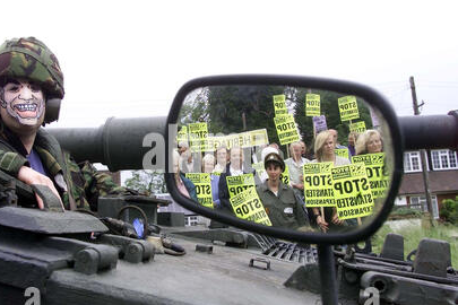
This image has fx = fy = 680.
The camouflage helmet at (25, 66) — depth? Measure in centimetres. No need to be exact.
I'd estimate 248 cm.

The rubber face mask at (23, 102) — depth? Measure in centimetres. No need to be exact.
I'd estimate 244 cm.

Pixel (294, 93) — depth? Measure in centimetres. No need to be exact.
I'd estimate 146 cm.

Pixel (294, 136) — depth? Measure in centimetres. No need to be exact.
I'd estimate 144 cm.

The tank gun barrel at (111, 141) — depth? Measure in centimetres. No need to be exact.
I'd estimate 354 cm.

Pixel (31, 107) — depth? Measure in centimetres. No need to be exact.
I'd estimate 244 cm.

